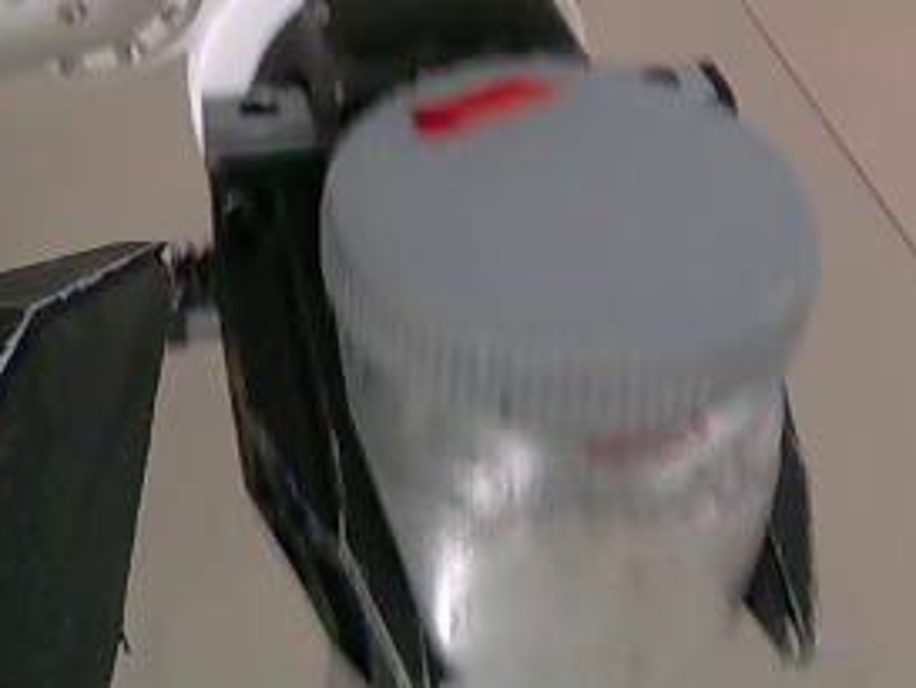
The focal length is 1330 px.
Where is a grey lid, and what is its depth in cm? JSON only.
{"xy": [585, 253], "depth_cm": 12.0}
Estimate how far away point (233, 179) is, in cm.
17.6
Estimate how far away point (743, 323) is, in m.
0.114
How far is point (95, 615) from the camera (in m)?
0.082
